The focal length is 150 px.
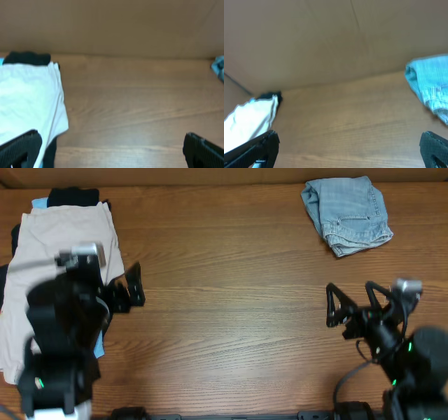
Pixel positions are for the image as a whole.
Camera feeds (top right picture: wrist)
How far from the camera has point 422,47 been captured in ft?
1.770

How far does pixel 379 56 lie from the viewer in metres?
0.610

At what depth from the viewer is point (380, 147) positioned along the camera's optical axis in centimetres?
42.2

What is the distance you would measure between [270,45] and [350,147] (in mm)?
542

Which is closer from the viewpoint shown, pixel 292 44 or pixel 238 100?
pixel 292 44

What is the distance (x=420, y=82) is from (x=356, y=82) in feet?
0.976

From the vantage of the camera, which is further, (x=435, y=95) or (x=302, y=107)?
(x=302, y=107)

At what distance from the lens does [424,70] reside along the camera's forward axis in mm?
488

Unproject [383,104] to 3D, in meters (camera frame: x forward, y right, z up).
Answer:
(0.535, 0.174, -0.075)

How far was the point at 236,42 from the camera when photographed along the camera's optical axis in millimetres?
725

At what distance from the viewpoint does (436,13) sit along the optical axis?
0.449 metres

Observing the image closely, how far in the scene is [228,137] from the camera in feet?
2.296

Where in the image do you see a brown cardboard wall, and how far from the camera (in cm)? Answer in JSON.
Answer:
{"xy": [341, 38], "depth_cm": 58.7}

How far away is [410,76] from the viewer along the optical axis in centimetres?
54.5

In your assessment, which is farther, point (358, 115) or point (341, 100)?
point (341, 100)

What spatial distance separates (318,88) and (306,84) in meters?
0.083

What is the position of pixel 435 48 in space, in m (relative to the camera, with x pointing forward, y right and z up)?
(0.530, 0.370, 0.133)

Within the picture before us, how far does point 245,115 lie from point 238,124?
58mm
